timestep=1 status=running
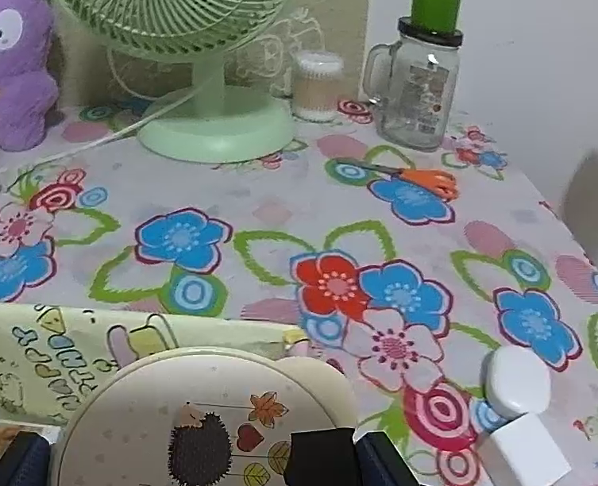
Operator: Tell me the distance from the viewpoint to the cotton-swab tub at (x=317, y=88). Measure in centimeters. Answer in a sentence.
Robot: I'd say 55.1 cm.
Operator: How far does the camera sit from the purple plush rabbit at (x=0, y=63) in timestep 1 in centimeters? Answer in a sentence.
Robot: I'd estimate 42.6 cm.
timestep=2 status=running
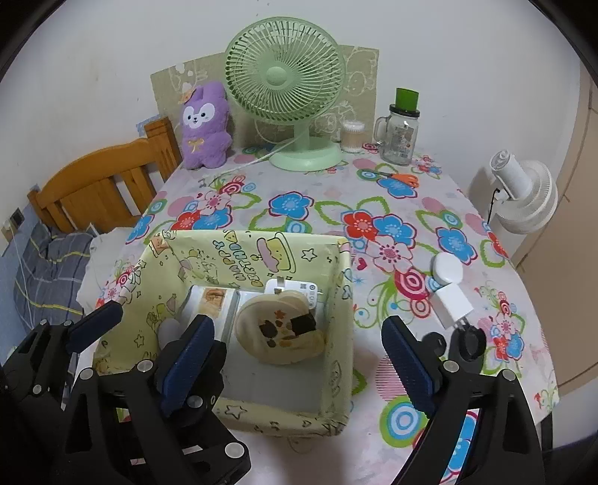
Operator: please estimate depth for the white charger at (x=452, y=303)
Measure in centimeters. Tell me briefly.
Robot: 21.8 cm, roughly.
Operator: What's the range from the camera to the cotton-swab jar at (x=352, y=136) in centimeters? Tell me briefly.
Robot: Looks like 49.6 cm.
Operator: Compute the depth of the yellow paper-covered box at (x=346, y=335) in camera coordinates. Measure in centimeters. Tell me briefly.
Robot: Close to 13.8 cm.
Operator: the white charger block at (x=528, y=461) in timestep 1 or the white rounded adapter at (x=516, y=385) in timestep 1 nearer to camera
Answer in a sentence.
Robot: The nearer one is the white charger block.
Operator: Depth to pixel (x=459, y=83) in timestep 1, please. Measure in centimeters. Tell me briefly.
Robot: About 65.5 cm.
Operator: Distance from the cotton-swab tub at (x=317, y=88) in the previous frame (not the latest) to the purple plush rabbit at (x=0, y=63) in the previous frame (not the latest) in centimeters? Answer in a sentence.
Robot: My estimate is 35.3 cm.
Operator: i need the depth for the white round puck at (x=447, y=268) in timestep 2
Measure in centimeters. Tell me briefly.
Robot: Depth: 26.0 cm.
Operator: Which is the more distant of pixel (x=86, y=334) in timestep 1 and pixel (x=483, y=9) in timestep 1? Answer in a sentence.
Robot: That would be pixel (x=483, y=9) in timestep 1.
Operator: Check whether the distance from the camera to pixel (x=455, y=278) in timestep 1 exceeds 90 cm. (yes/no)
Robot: no
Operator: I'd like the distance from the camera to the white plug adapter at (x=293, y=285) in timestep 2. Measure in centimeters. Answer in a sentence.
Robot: That's 20.4 cm.
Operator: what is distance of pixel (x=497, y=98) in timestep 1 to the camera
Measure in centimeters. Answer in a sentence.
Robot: It's roughly 68.0 cm from the lens.
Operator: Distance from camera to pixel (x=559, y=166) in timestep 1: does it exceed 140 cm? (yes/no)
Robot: no
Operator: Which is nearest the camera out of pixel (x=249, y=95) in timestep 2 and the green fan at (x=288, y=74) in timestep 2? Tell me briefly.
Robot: The green fan at (x=288, y=74) in timestep 2, it seems.
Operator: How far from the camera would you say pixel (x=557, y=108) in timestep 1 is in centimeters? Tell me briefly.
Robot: Depth: 70.3 cm.
